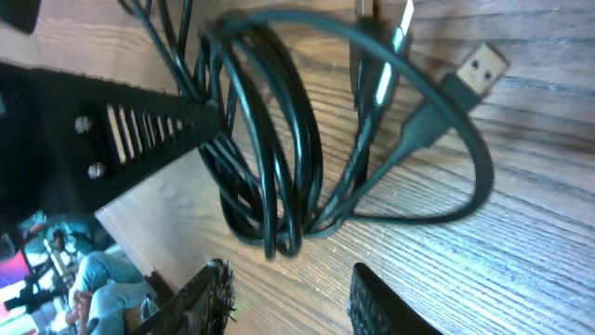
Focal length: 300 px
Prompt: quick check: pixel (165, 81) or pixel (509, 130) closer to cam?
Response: pixel (509, 130)

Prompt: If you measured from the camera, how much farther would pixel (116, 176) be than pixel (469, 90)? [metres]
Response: 0.029

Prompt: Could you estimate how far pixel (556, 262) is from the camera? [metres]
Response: 0.109

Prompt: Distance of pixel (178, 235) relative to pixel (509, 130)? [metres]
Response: 0.355

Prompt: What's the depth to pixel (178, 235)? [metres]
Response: 0.368

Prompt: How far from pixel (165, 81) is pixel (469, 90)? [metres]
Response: 0.256

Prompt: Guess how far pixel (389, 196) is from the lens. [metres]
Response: 0.149

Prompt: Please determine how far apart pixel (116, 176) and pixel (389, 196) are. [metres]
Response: 0.130

